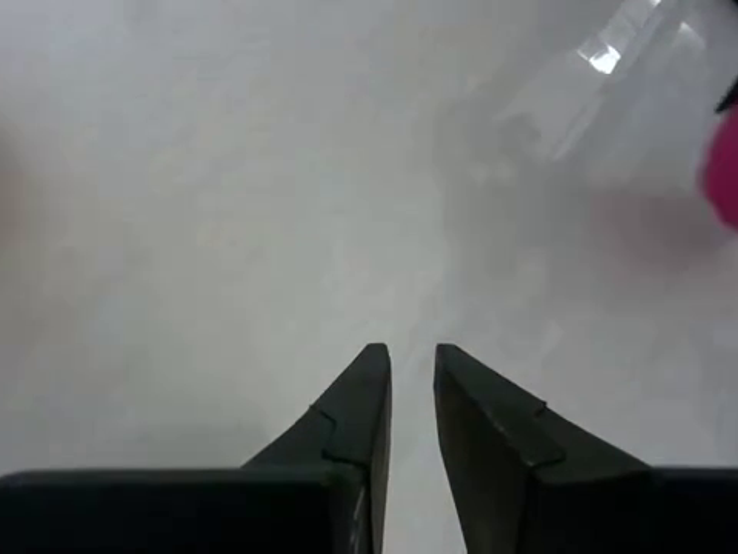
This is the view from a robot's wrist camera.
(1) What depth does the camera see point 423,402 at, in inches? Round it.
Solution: 9
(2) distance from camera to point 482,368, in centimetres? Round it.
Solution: 9
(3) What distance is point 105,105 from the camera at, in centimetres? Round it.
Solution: 23
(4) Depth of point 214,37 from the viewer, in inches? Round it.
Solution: 10
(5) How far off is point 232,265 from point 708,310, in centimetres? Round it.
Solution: 32
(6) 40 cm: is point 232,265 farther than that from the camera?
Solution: no
